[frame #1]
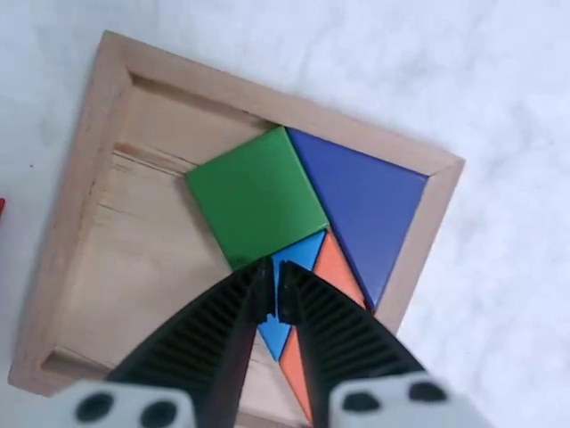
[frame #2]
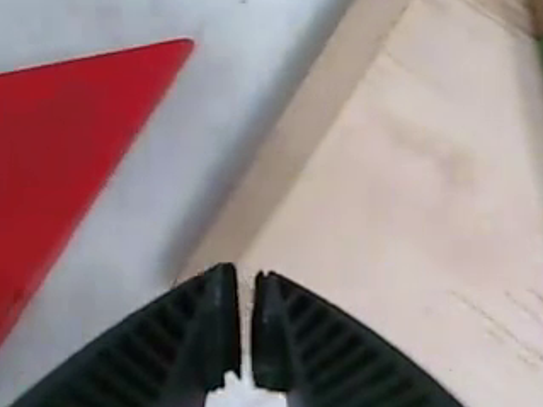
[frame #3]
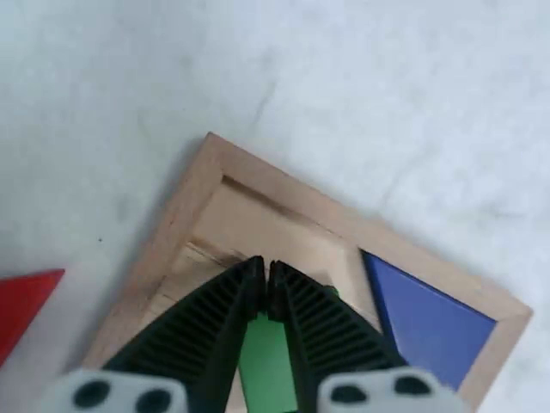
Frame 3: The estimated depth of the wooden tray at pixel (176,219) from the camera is 12.0 cm.
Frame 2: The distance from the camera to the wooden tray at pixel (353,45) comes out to 14.8 cm.
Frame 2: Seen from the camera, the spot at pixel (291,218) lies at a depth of 15.2 cm.
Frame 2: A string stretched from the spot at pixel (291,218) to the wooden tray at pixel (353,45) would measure 3.6 cm.
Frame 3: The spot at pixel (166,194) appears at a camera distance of 12.4 cm.
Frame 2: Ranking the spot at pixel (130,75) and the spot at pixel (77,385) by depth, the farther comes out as the spot at pixel (130,75).
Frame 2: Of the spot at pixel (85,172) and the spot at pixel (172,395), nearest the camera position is the spot at pixel (172,395).
